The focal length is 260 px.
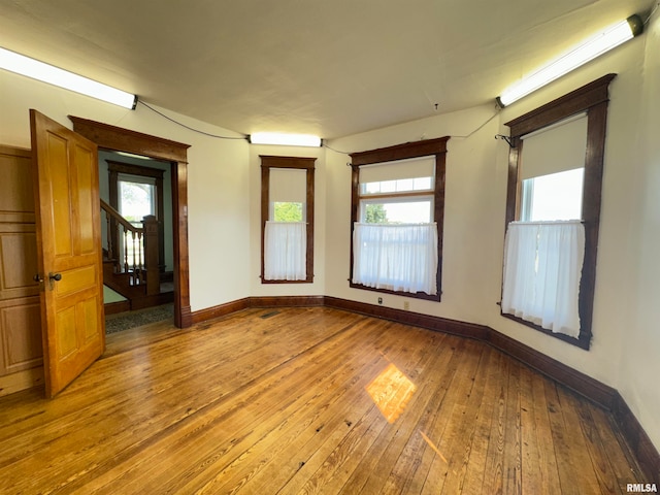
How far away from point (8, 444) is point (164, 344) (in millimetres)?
1427

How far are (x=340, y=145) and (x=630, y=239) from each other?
348 cm

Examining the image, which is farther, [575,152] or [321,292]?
[321,292]

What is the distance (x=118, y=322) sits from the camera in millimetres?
3738

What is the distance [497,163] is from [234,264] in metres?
3.84

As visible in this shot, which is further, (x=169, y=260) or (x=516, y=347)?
(x=169, y=260)

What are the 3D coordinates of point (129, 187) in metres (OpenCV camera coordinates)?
(-4.29, -1.29, 5.62)

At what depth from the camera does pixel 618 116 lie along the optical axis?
198 cm

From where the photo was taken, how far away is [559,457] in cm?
158

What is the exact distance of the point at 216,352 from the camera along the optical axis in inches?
114

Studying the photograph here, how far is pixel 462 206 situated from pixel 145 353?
4047mm

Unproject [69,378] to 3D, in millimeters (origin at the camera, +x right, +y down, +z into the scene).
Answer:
(-2233, 1128, 2254)

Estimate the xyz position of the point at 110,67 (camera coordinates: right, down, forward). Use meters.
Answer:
(-1.99, -1.64, 2.39)

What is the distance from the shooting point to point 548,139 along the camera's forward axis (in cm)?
248

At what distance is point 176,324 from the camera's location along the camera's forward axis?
3594 millimetres

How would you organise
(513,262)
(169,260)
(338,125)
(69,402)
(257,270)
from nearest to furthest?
1. (69,402)
2. (513,262)
3. (338,125)
4. (257,270)
5. (169,260)

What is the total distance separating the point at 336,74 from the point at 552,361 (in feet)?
10.9

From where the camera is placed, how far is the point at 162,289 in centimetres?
506

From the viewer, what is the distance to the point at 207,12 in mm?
1763

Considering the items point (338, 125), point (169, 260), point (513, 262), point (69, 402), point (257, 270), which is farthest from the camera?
point (169, 260)

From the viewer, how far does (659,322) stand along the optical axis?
4.93ft

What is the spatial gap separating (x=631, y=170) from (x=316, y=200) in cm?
350

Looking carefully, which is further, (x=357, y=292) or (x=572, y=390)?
(x=357, y=292)
